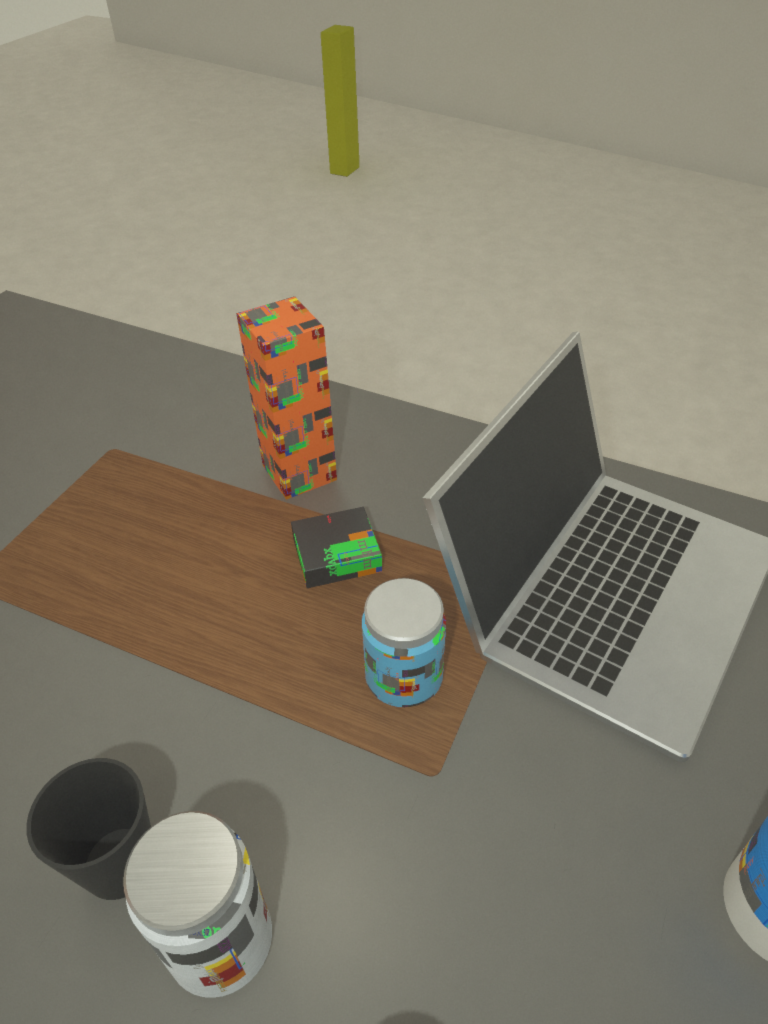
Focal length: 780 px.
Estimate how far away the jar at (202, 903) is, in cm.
47.2
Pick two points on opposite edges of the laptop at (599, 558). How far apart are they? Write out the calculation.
True size ≈ 32.0 cm
Edges: (473, 443), (725, 672)
Apparent size = √((725 − 473)² + (672 − 443)²) = 341 px
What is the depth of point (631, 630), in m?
0.76
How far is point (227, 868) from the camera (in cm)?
48.0
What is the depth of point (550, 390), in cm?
78.6
